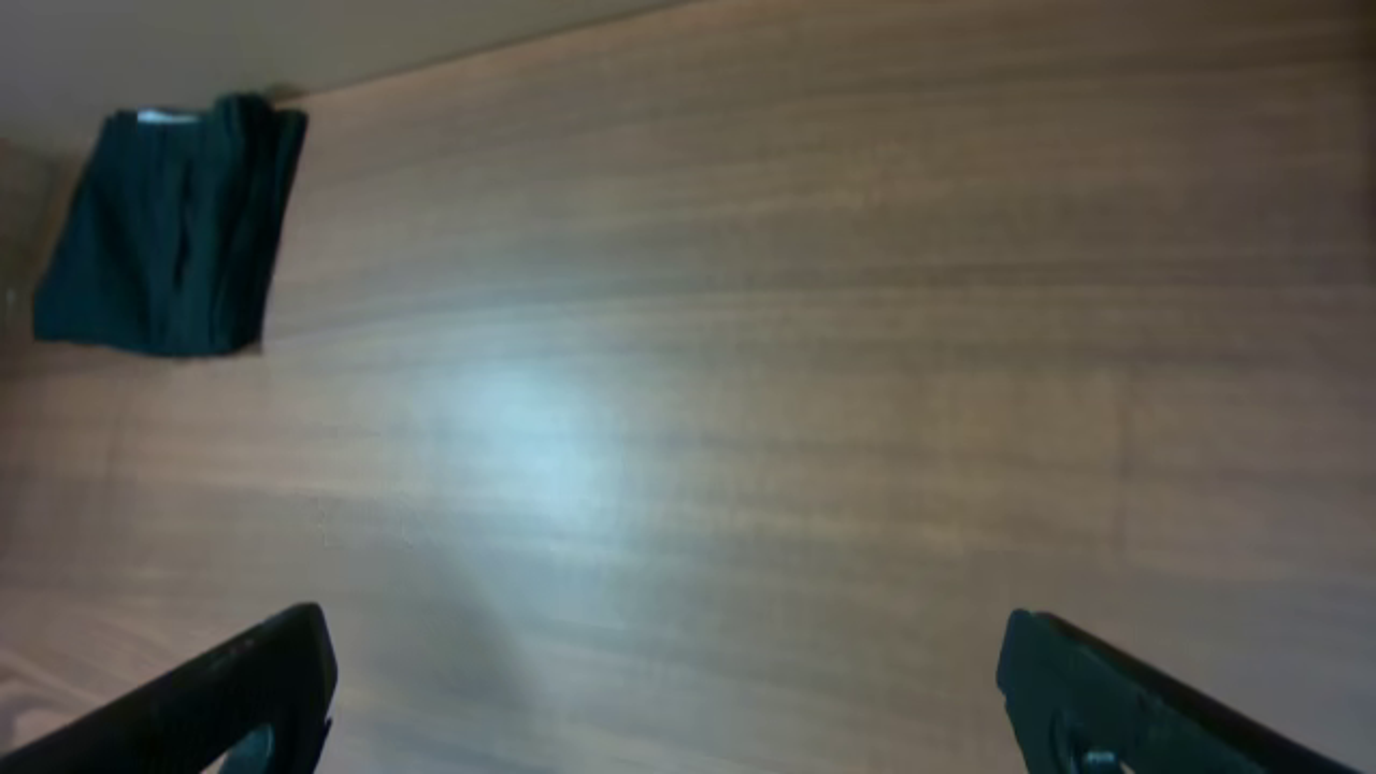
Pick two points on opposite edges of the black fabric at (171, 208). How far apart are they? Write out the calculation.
Real size ~ 22.6 cm
Endpoints: (140, 351), (190, 124)
Size in the image = sqrt((190 - 140)**2 + (351 - 124)**2) = 232 px
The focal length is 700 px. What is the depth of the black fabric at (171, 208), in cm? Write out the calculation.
Distance = focal length * real size / size in the image = 700 * 22.6 / 232 = 68.2 cm
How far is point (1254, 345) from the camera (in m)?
0.339
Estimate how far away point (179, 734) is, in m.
0.065
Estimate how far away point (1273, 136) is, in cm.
35.5
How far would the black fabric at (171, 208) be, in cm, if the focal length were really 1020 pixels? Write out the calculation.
Distance = focal length * real size / size in the image = 1020 * 22.6 / 232 = 99.4 cm
